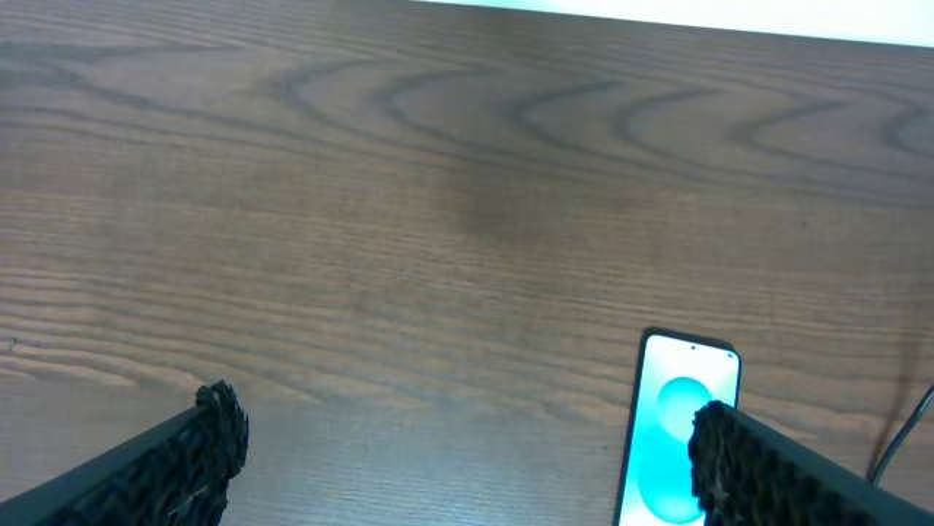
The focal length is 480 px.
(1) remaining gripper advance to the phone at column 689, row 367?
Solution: 21.4cm.
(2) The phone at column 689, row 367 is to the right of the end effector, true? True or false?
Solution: True.
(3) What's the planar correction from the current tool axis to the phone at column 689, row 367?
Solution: Right 16.5cm, down 15.4cm.
